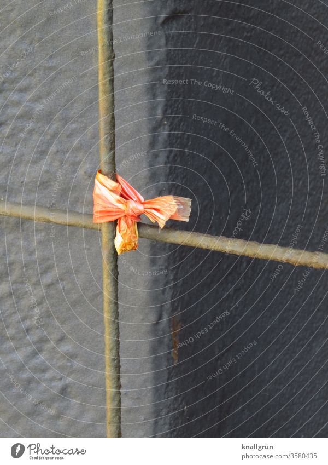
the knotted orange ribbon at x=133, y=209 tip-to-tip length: 2.5 inches
